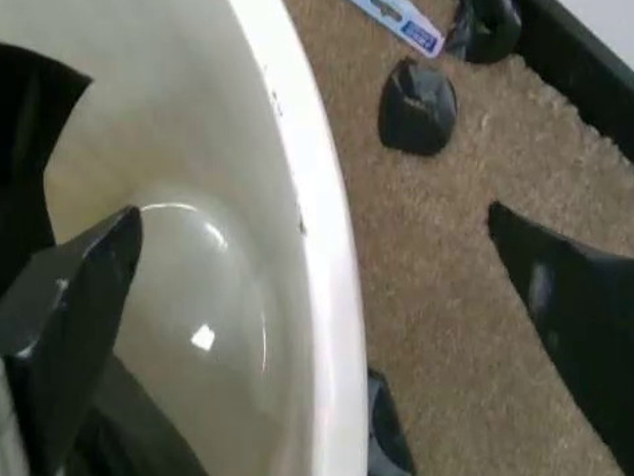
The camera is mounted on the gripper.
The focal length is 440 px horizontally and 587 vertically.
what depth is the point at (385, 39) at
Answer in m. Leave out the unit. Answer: 0.385
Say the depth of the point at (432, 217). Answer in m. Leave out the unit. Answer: 0.371
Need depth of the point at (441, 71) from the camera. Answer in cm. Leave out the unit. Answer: 37.8
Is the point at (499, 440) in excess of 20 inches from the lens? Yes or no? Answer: no
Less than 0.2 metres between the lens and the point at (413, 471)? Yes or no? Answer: no
